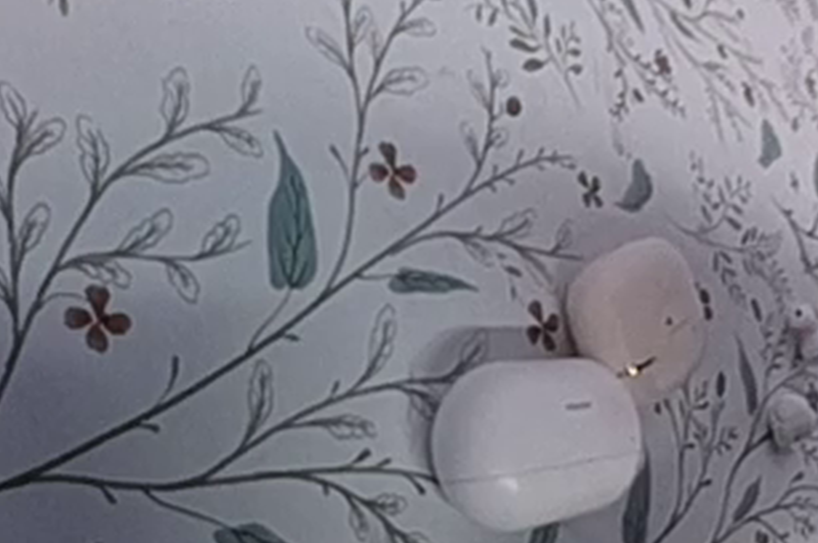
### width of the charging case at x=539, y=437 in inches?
1.5 in

